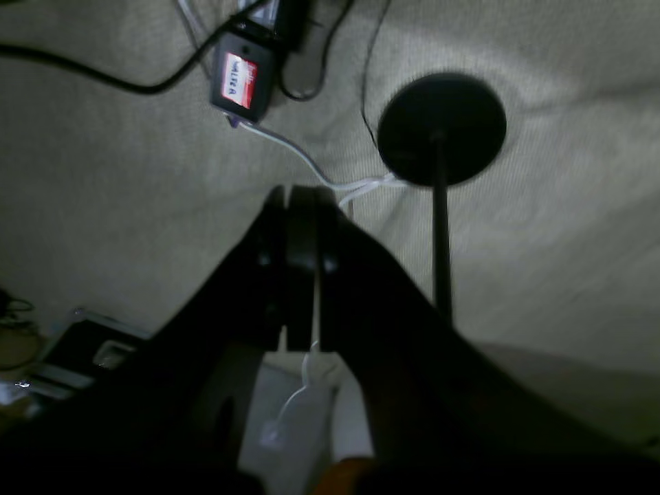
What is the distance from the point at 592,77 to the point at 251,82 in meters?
0.524

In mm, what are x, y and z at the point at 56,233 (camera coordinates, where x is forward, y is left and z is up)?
(1146, 873, 45)

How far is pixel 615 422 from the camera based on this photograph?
4.023 feet

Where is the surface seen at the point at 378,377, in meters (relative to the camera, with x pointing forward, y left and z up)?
(0.076, -0.010, -0.026)

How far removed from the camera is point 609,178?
693mm

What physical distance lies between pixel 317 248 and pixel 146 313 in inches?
58.61

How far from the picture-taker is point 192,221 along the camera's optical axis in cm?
98.7

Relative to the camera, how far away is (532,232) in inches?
31.52

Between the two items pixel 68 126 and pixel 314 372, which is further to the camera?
pixel 314 372

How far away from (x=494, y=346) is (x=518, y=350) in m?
0.064

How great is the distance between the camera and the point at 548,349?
104.4cm

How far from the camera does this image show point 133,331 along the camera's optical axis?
1496mm

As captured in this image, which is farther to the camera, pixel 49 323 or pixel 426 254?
pixel 49 323

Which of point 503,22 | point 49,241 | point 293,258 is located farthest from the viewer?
point 49,241

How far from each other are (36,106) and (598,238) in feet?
4.125

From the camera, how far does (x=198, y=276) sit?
115.1cm

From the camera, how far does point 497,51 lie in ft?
1.942

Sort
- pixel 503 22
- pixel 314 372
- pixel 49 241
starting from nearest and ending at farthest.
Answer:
pixel 503 22, pixel 49 241, pixel 314 372

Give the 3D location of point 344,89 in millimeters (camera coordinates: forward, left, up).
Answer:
(673, -23, 282)

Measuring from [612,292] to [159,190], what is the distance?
108.6 cm

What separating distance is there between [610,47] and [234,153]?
66.8cm

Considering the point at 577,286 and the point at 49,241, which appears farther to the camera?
the point at 49,241

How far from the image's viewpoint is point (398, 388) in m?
0.067
